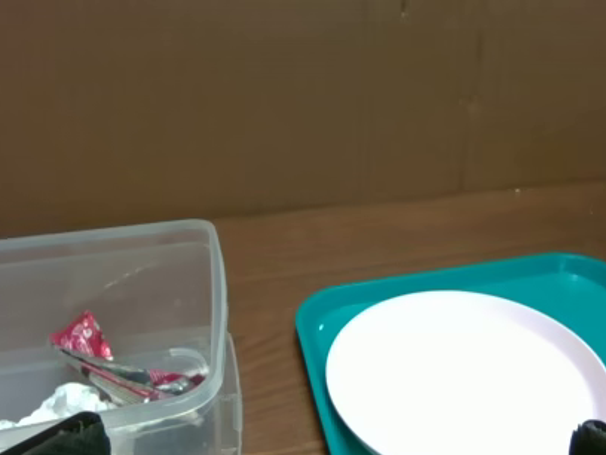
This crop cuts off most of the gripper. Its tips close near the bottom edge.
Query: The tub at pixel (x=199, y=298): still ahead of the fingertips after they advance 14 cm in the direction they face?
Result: Yes.
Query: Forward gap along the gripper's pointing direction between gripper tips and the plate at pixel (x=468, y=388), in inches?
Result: 7.6 in.
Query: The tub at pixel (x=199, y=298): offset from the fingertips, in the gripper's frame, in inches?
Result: Left 4.2 in; down 4.2 in; forward 9.6 in.
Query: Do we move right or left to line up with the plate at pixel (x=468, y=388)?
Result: Right.
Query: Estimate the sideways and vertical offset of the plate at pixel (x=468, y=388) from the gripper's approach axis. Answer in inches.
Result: Right 3.5 in; down 5.8 in.
